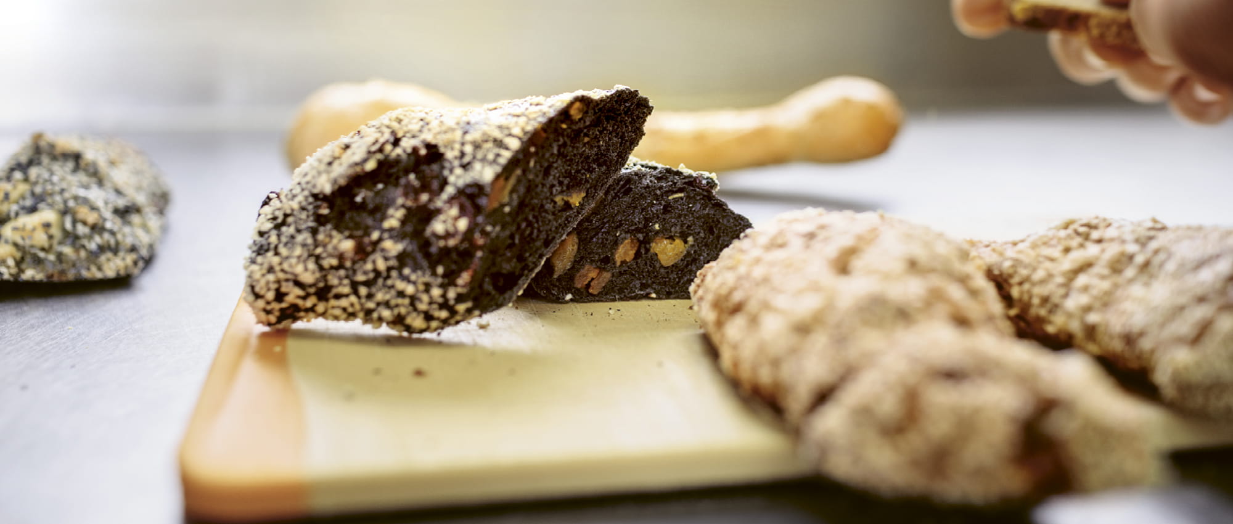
Q1. Width across the dark spelt bread seen at <436, 208>, please.
A1. 2.3 in.

Q2. Give the depth of the dark spelt bread seen at <436, 208> relative to the camera.
A2. 11.7 in.

